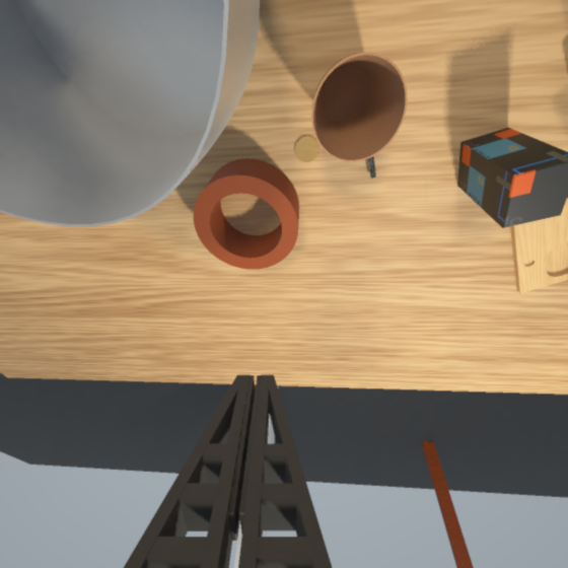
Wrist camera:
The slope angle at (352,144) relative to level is 84 deg.
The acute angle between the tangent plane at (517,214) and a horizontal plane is 0 deg.
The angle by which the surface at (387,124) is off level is 86 deg.
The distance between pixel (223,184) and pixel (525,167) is 0.237 m.
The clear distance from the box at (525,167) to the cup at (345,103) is 0.089 m.
